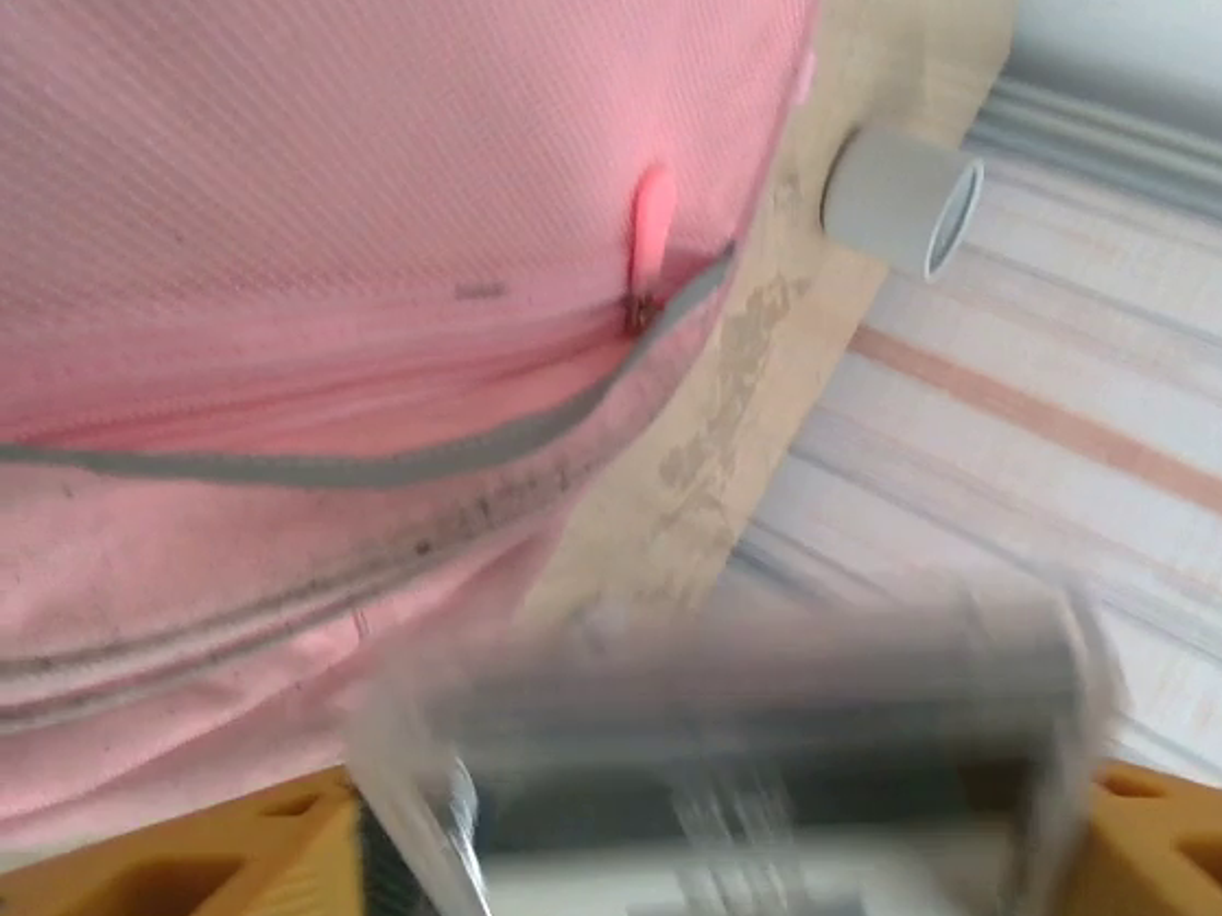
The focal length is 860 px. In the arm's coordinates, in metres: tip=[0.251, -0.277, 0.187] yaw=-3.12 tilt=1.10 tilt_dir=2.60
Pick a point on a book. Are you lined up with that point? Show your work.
Book: pixel (744, 834)
Where the gripper would land, going straight down: (709, 803)
Offset right in the image: about -0.007 m, after correcting for the viewing angle (in raw pixels, the point is right of the landing spot)
Offset up in the image: about 0.022 m, after correcting for the viewing angle (in raw pixels, the point is below the landing spot)
Image right, in the arm's axes = (cos(yaw), sin(yaw)) = (cos(-3.12), sin(-3.12)) = (-1.000, -0.022)
Image up, in the arm's axes = (-sin(yaw), cos(yaw)) = (0.022, -1.000)
Move = offset right * image right + offset up * image up = -0.007 * (-1.000, -0.022) + 0.022 * (0.022, -1.000) = (0.007, -0.022) m
Target = tip + move = (0.251, -0.277) + (0.007, -0.022) = (0.258, -0.299) m
Length of the move = sqrt(0.007^2 + (-0.022)^2) = 0.023 m
Lined up (within 0.02 m)? 0.023 >= 0.02, so no
